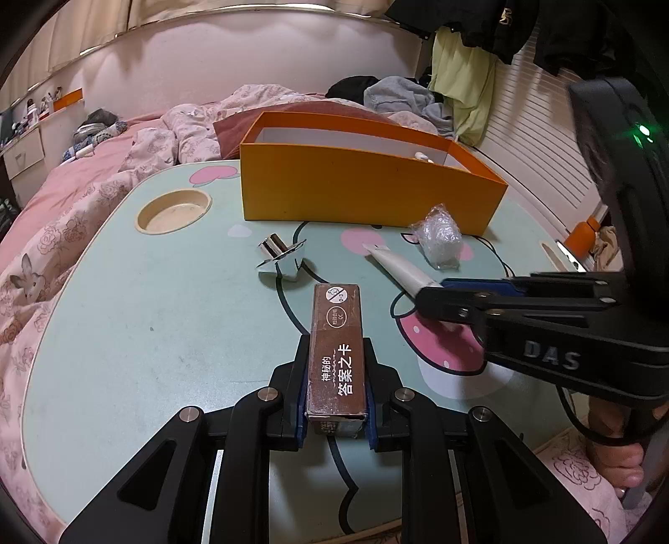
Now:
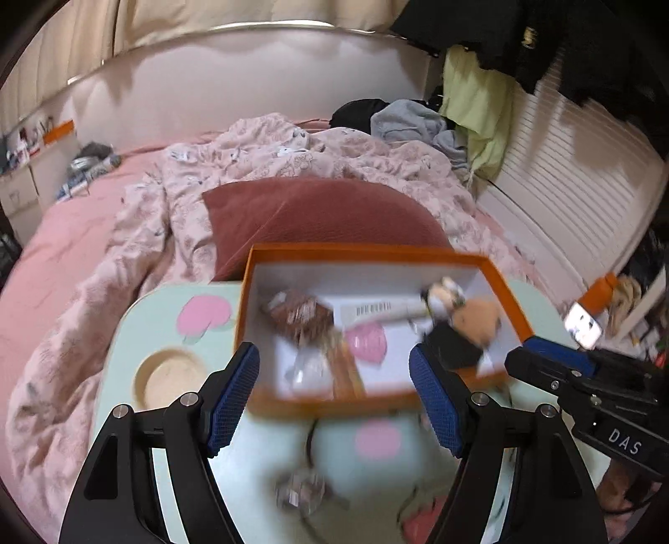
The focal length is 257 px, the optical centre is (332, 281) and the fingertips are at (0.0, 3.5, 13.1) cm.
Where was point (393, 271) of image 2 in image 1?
[374, 141]
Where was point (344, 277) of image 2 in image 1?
[334, 142]
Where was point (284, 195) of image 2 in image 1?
[287, 106]
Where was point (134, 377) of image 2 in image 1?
[140, 211]
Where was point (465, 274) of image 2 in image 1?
[436, 153]
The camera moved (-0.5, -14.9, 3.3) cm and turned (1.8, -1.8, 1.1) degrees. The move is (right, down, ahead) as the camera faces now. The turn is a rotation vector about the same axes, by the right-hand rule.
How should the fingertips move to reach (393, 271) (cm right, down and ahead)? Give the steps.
Same point in image 1: (374, 141)
Lens distortion: too large to triangulate
Estimated depth ≈ 24.3 cm
Right of the camera = (x - centre x) · depth / focal length = (393 - 332) · 24.3 / 257 = 5.8 cm
Down from the camera = (y - centre y) · depth / focal length = (271 - 281) · 24.3 / 257 = -0.9 cm
Offset = (right, down, depth) - fingertips = (5.8, -0.9, 24.3) - (0.0, 3.5, 13.1) = (5.8, -4.4, 11.2) cm
Is that point where the fingertips would close? no
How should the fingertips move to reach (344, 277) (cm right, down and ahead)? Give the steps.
Same point in image 1: (334, 142)
Lens distortion: too large to triangulate
Estimated depth ≈ 24.2 cm
Right of the camera = (x - centre x) · depth / focal length = (344 - 332) · 24.2 / 257 = 1.1 cm
Down from the camera = (y - centre y) · depth / focal length = (277 - 281) · 24.2 / 257 = -0.4 cm
Offset = (right, down, depth) - fingertips = (1.1, -0.4, 24.2) - (0.0, 3.5, 13.1) = (1.1, -3.9, 11.1) cm
Is that point where the fingertips would close? no
